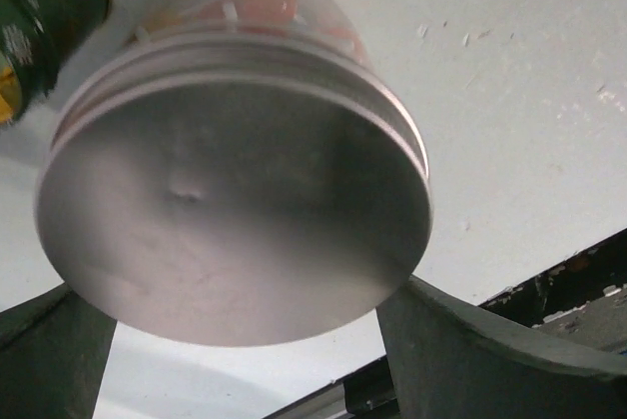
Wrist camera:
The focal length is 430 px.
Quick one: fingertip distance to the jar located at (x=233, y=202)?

Right now, the jar located at (x=233, y=202) is 2.8 in from the gripper tips.

